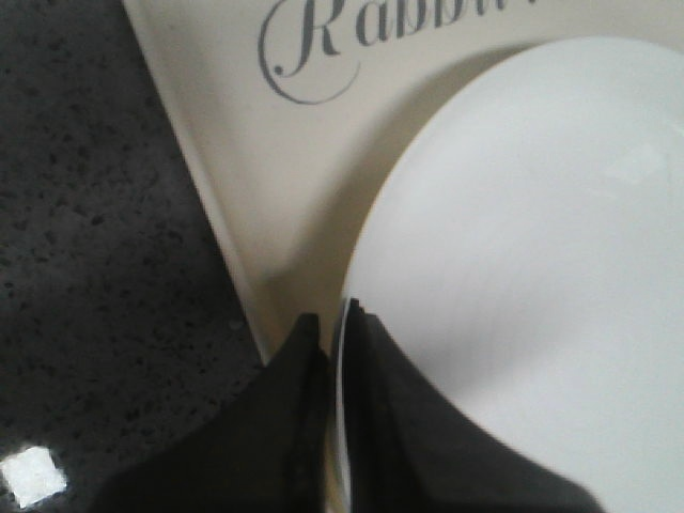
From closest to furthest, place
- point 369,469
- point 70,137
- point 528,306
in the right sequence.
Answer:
point 369,469
point 70,137
point 528,306

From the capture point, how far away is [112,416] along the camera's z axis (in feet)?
0.41

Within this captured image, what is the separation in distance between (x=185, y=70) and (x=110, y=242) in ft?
0.15

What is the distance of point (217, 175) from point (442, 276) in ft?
0.24

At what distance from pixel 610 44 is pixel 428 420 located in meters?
0.14

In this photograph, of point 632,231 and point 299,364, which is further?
point 632,231

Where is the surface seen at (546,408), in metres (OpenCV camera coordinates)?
(0.066, 0.057, 0.171)

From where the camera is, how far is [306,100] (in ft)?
0.46

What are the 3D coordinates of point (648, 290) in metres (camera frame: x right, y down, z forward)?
(0.106, 0.020, 0.184)

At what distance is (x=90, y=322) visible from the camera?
0.12 m

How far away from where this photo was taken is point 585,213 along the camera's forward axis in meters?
0.18

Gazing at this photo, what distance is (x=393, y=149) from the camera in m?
0.15

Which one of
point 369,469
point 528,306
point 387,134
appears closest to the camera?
point 369,469

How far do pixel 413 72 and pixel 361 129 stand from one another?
23mm

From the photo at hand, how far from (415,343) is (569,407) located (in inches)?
2.43

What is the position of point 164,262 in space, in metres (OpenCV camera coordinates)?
(-0.044, 0.007, 0.130)

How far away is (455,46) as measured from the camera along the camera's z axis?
15.4cm

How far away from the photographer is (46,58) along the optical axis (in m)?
0.12

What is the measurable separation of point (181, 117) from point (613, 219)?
0.471ft

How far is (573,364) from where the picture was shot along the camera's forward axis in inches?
6.86

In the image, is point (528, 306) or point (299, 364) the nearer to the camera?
point (299, 364)

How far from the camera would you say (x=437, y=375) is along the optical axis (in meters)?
0.16

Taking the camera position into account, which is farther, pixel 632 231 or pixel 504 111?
pixel 632 231
